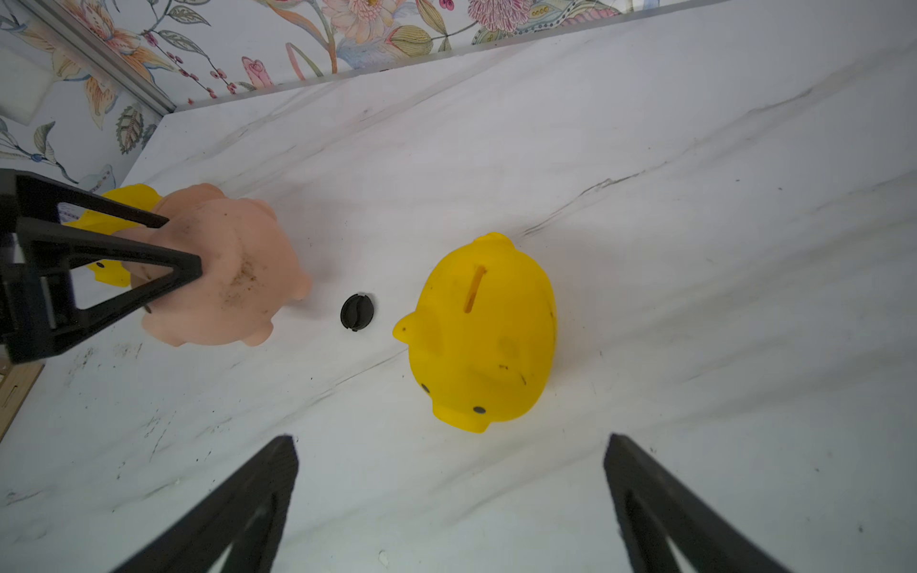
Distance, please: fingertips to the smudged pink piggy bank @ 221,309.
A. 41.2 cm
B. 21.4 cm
B.
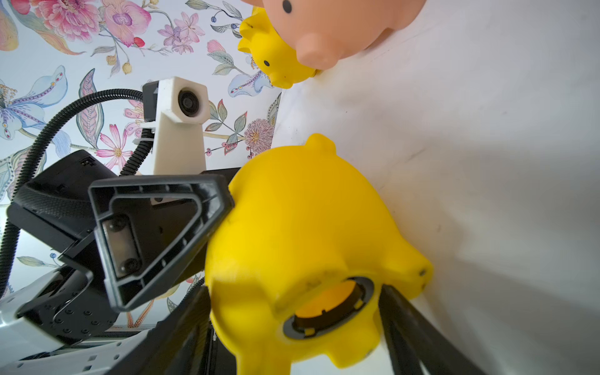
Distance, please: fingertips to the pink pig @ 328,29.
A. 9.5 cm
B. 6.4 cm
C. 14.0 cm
C.
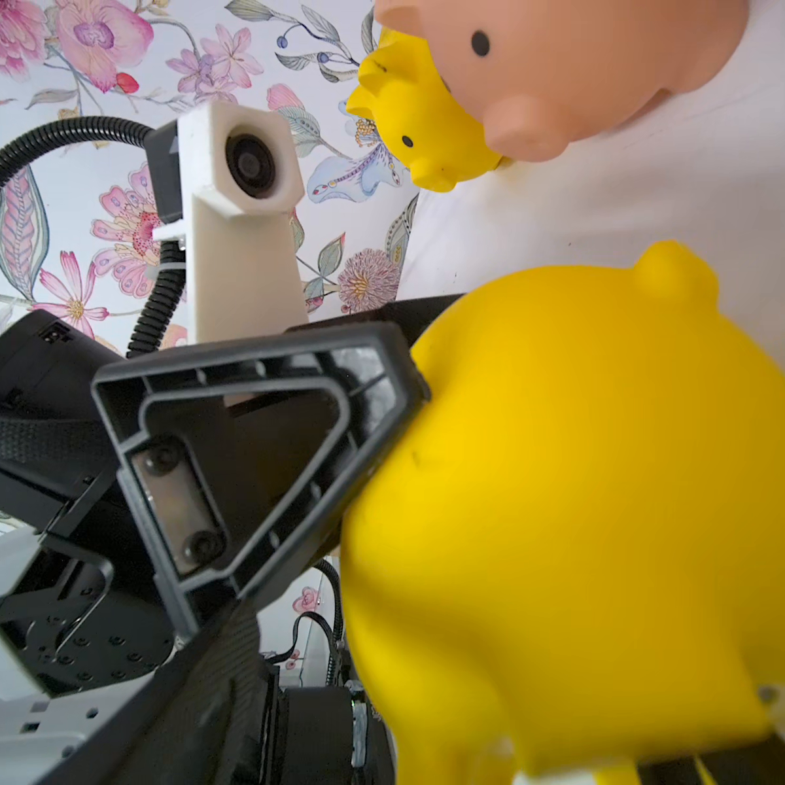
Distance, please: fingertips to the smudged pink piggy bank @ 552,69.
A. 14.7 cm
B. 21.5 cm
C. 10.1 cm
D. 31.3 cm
A.
